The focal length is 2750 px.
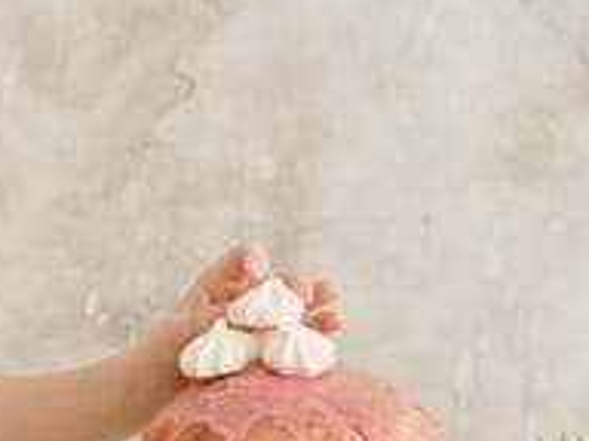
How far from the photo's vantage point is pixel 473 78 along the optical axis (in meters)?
2.11

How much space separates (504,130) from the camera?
213cm

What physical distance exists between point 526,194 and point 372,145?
0.44 ft

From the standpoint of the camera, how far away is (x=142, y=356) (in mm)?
1654

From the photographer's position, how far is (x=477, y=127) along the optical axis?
2.12 metres

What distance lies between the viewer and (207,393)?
1.51 meters

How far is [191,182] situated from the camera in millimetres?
2049

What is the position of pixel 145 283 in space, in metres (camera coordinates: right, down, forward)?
(-0.11, 0.05, 2.05)

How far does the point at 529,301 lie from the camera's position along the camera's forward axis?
7.08ft

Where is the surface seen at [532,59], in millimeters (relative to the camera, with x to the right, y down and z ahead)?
(184, -124, 2121)

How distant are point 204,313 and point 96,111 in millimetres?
420

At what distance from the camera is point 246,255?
1.64 meters

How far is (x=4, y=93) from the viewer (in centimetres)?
200

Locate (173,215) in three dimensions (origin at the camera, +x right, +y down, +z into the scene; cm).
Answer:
(-9, 0, 205)
